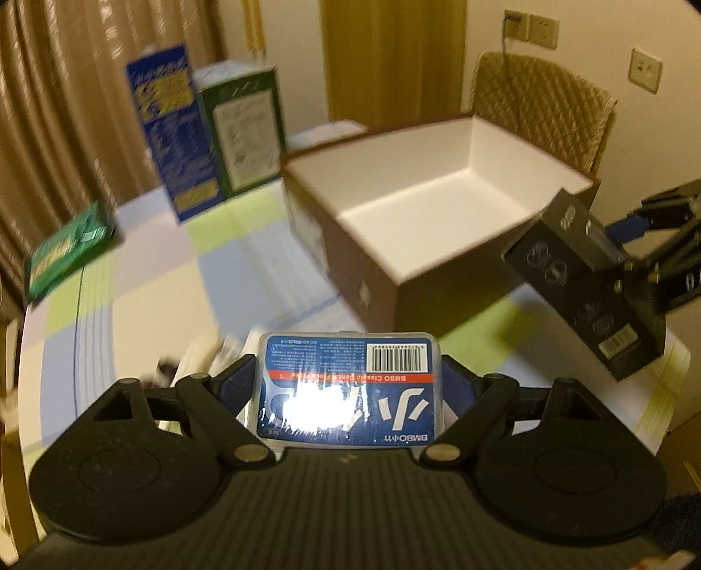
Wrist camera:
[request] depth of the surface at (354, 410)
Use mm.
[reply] 118 mm
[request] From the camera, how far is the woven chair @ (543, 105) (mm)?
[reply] 634 mm
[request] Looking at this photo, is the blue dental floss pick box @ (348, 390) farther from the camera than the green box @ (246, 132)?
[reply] no
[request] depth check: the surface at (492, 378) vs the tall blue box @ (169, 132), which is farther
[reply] the tall blue box @ (169, 132)
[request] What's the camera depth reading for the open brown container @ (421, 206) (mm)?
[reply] 477 mm
